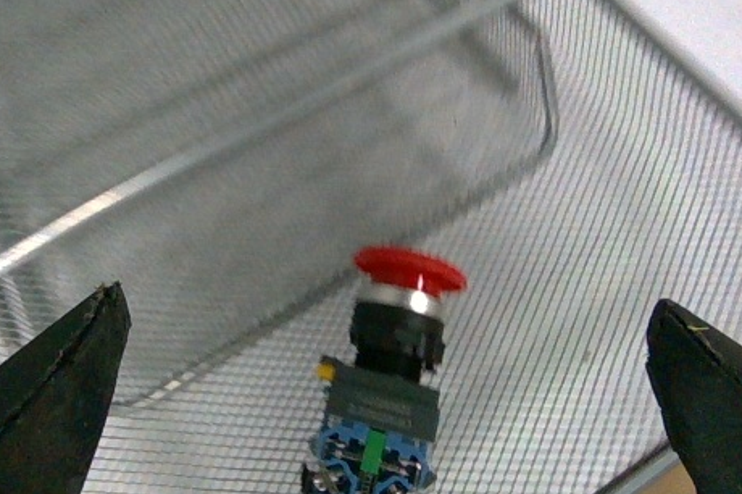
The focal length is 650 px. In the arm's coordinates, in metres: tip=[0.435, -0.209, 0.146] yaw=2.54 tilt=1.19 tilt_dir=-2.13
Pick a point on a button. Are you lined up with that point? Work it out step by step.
Button: pixel (391, 409)
Spot straight below the gripper: (370, 472)
Error right in the image ≈ 0.007 m
Error up in the image ≈ 0.018 m
Image right, in the arm's axes = (cos(yaw), sin(yaw)) = (cos(2.54), sin(2.54)) = (-0.824, 0.566)
Image up, in the arm's axes = (-sin(yaw), cos(yaw)) = (-0.566, -0.824)
Move = error right · image right + error up · image up = 0.007 · (-0.824, 0.566) + 0.018 · (-0.566, -0.824) = (-0.016, -0.011) m
Goal = tip + move = (0.435, -0.209) + (-0.016, -0.011) = (0.419, -0.220) m
Distance to move = √((-0.016)² + (-0.011)²) = 0.019 m
Lined up (within 0.02 m)? 0.019 < 0.02, so yes
